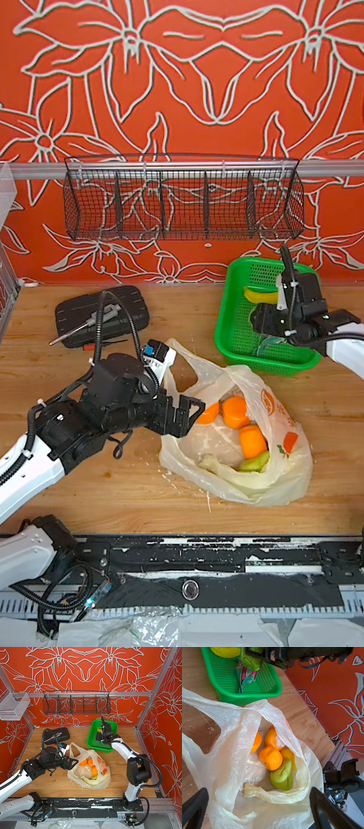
Counting only the direction the gripper points, the plastic bag at [230, 749] is ahead of the jaw tips by 10 centimeters.
Lining my fingers up with the plastic bag at [230, 749] takes a sideways move of 5 centimeters to the left.
